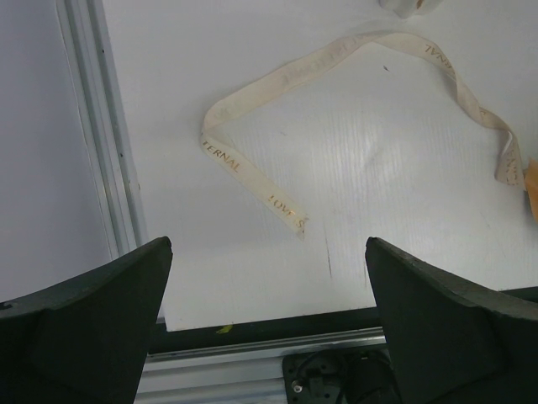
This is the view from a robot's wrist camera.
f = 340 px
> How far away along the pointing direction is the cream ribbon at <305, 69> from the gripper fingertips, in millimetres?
About 261mm along the axis.
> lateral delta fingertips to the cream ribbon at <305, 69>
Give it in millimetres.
33mm right.
